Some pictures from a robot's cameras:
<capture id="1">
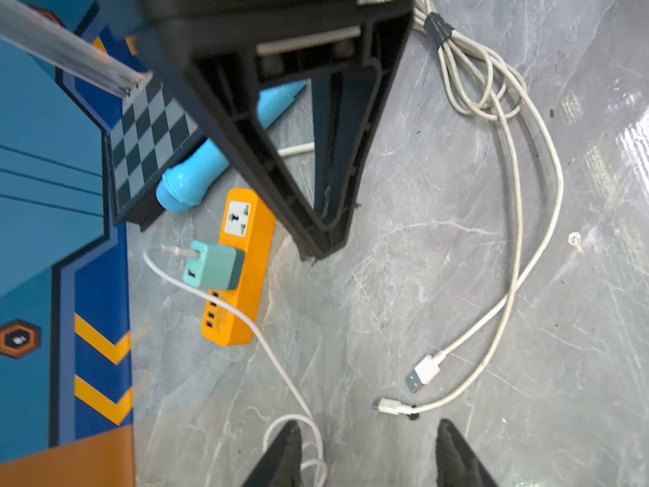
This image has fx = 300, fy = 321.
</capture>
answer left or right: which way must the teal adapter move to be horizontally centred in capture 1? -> right
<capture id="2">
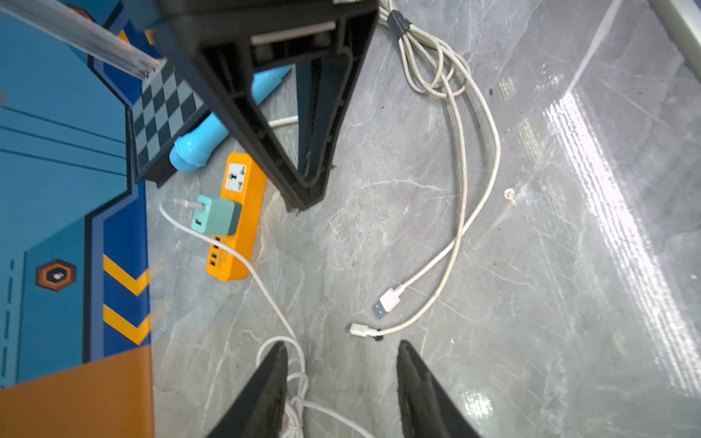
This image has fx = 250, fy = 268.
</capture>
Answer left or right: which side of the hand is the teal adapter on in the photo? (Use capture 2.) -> left
